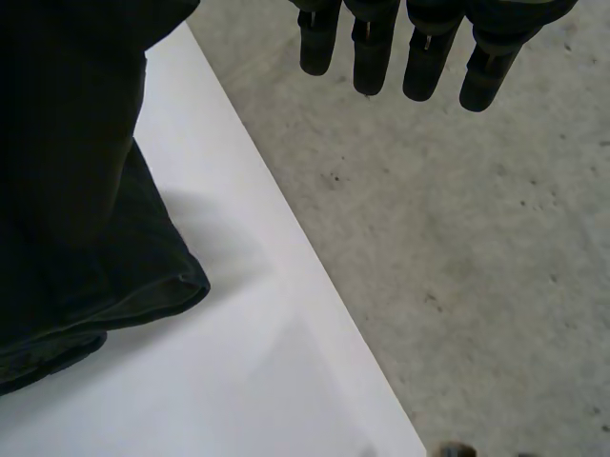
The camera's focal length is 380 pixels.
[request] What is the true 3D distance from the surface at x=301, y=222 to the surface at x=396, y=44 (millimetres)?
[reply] roughly 267 mm
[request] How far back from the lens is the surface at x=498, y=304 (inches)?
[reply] It's roughly 18.7 in from the lens.
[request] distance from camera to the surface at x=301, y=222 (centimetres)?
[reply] 53.5 cm from the camera.
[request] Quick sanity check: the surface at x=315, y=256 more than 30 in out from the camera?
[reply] No.
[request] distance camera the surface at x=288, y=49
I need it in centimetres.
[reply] The depth is 52.6 cm.
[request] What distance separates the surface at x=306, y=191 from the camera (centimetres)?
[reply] I'd say 53.1 cm.
